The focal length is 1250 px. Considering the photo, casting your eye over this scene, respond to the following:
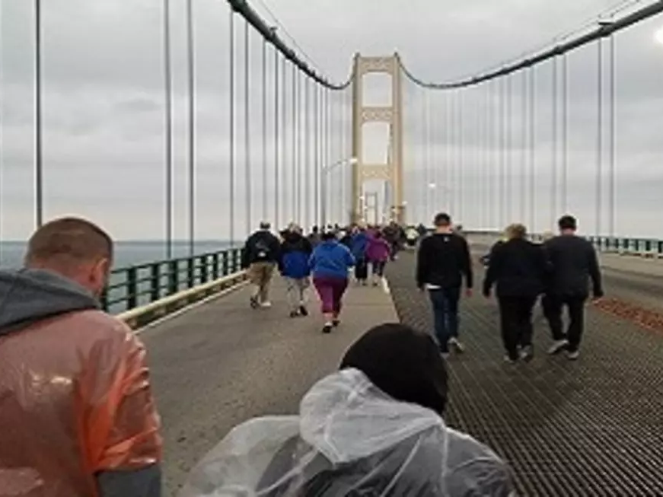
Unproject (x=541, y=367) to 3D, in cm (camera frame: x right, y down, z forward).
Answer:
(209, 118, 1243)

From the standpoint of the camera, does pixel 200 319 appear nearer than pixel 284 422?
No

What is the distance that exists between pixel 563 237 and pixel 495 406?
3.65 m

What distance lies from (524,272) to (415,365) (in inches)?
403

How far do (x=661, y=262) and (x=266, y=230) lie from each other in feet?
72.8

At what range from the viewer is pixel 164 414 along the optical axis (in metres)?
9.37

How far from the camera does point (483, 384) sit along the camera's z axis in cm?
1121

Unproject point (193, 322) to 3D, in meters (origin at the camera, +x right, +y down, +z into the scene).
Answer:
(-2.04, 1.09, 18.38)

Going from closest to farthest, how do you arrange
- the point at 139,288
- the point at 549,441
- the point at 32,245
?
the point at 32,245 < the point at 549,441 < the point at 139,288

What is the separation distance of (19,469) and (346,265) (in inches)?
585

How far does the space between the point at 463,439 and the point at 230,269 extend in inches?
1130

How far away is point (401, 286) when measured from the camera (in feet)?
95.5

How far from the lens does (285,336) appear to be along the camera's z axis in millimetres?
16197

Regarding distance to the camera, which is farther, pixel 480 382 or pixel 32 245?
pixel 480 382

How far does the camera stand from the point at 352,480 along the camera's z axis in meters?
2.31

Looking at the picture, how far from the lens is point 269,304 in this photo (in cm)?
2275

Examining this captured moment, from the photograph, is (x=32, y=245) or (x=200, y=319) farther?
(x=200, y=319)

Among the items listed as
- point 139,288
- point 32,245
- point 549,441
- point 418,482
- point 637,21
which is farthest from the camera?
point 637,21

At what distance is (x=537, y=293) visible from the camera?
1261cm

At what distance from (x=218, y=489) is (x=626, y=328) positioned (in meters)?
15.1

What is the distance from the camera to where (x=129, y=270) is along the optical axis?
16778 mm

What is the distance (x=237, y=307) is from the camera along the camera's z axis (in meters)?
22.0

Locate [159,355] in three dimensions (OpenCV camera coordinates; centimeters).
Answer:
(-191, 119, 1380)
